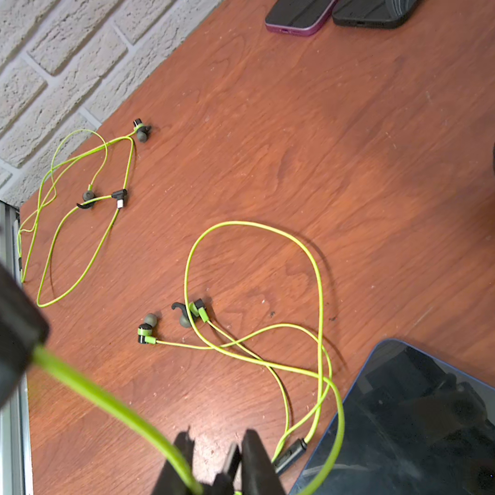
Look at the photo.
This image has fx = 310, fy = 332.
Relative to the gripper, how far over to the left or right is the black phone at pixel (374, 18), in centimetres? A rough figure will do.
Right 12 cm.
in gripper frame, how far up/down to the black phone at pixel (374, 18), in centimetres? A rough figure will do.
Up 15 cm.
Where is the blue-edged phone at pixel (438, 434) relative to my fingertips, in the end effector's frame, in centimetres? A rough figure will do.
Right 10 cm, then down 4 cm, then forward 4 cm.
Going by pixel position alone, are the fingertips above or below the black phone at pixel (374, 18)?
Below.
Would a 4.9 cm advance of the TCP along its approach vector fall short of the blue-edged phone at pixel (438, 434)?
No.
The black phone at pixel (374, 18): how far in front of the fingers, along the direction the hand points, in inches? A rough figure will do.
10 in.
